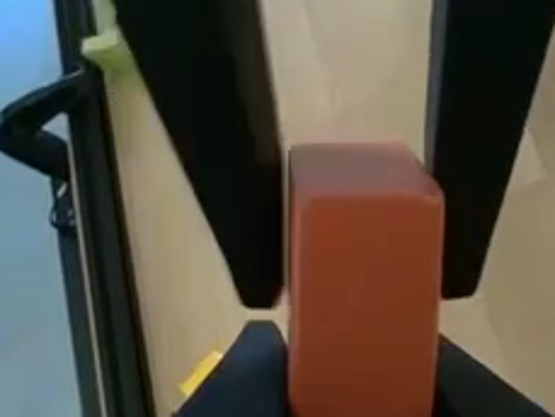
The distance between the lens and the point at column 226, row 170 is 9 centimetres.
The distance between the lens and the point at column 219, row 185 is 9 centimetres.
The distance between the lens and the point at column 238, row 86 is 8 centimetres.
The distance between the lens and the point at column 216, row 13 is 8 centimetres.
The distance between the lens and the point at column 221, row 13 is 8 centimetres.
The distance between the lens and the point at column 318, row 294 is 8 centimetres.
